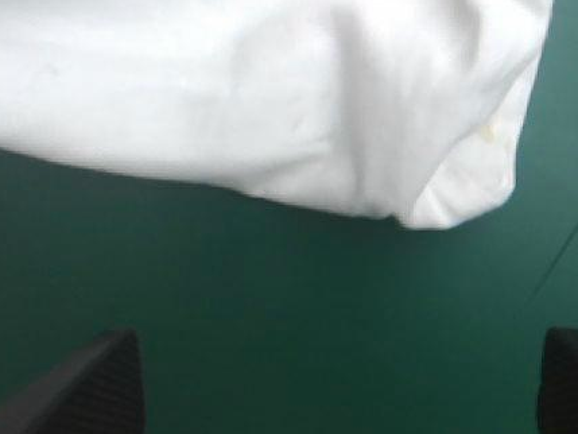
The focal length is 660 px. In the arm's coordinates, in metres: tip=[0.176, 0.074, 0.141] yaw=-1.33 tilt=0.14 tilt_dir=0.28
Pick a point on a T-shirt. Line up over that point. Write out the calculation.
T-shirt: at (167, 59)
Going straight down, the gripper lands at: (335, 265)
Gap right in the image ≈ -0.043 m
Gap up in the image ≈ 0.056 m
Image right, in the arm's axes = (cos(yaw), sin(yaw)) = (cos(-1.33), sin(-1.33)) = (0.238, -0.971)
Image up, in the arm's axes = (-sin(yaw), cos(yaw)) = (0.971, 0.238)
Move = gap right * image right + gap up * image up = -0.043 * (0.238, -0.971) + 0.056 * (0.971, 0.238) = (0.044, 0.055) m
Target = tip + move = (0.176, 0.074) + (0.044, 0.055) = (0.220, 0.129) m
Distance to move = sqrt(0.044^2 + 0.055^2) = 0.070 m
Lined up before moving (within 0.02 m)? 0.070 >= 0.02, so no
